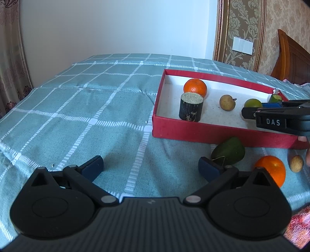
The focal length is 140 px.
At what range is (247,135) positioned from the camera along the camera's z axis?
155mm

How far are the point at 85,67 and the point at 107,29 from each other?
395mm

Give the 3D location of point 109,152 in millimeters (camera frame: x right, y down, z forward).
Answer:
(-49, 35, 166)

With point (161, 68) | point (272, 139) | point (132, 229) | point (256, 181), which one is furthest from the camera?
point (161, 68)

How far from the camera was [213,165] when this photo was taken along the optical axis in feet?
0.349

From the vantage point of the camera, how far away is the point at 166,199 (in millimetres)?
62

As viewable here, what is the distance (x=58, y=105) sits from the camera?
25.1cm

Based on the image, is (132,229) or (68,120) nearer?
(132,229)

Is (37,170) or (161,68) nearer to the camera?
(37,170)

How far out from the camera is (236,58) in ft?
2.383

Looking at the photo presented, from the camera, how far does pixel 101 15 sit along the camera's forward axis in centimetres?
61.2

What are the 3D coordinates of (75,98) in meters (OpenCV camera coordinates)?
(-0.159, -0.051, 0.271)

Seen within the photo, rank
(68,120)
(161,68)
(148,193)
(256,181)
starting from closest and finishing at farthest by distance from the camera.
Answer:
(256,181), (148,193), (68,120), (161,68)

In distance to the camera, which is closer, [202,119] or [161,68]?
[202,119]

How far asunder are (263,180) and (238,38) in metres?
0.919

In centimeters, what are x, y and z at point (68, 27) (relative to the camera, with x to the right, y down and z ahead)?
(-49.3, -56.7, 61.7)

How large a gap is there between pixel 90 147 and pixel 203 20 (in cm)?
89.2

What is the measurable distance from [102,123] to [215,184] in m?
0.179

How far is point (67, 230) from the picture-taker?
3.6cm

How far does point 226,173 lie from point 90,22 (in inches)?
35.73

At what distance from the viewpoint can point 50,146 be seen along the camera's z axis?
16.7cm

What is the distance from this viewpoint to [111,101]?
0.854 feet

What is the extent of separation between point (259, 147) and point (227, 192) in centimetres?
16.4
